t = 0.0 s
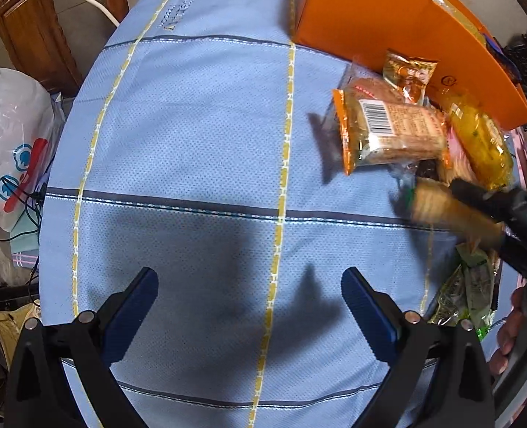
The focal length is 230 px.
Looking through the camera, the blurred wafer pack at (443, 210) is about 0.131m away.
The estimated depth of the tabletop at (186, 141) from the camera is 0.154m.
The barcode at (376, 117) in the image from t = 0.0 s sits 0.124m from the camera.
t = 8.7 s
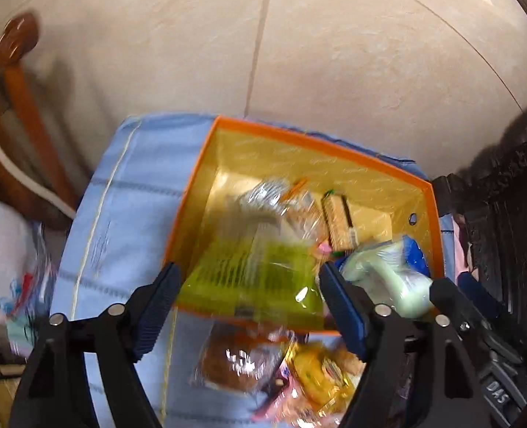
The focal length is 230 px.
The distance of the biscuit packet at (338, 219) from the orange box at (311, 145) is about 0.126m.
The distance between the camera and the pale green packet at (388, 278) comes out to 0.192m.
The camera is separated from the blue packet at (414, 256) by 0.231m.
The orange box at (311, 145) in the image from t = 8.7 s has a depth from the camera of 0.272m.
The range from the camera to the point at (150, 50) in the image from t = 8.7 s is 0.236m.
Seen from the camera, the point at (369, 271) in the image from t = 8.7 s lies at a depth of 0.217m.
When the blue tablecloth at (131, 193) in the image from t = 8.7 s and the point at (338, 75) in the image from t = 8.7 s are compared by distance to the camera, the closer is the point at (338, 75) in the image from t = 8.7 s.
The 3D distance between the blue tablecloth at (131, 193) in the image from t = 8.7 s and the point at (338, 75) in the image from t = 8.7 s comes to 0.353m.
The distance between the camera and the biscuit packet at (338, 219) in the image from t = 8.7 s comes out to 0.337m.
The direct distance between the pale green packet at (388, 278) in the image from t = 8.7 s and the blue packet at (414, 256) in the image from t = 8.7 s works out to 0.074m.
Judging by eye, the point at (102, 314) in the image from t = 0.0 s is 0.062m from the camera.
